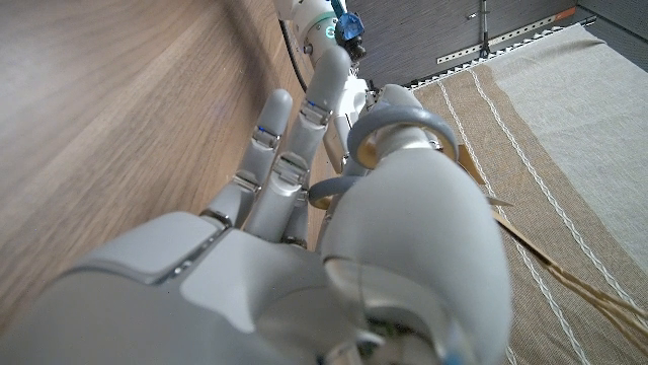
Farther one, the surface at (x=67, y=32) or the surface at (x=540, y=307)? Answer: the surface at (x=540, y=307)
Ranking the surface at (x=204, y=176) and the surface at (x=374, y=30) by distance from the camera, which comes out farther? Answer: the surface at (x=374, y=30)
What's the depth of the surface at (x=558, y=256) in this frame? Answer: 49.0 cm
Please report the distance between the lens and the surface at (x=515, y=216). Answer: 56.3 cm
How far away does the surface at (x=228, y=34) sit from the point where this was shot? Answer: 30.0 cm
